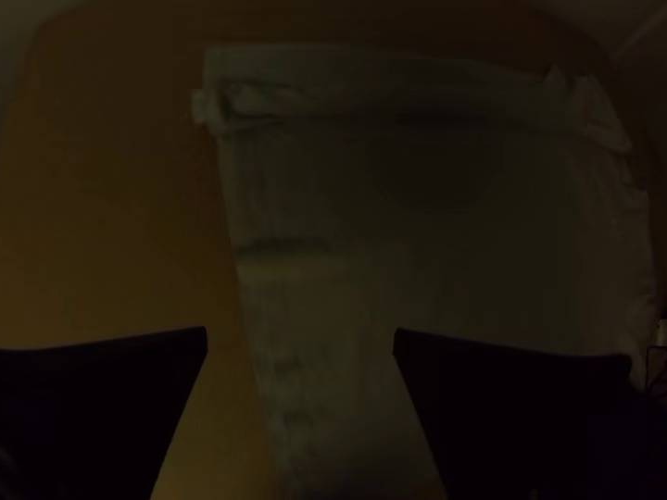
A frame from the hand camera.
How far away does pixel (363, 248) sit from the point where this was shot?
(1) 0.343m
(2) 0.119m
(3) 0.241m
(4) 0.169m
(3) 0.241m
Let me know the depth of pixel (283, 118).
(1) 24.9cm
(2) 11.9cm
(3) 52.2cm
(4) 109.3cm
(1) 24.9cm
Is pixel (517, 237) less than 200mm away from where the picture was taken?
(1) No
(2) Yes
(1) No
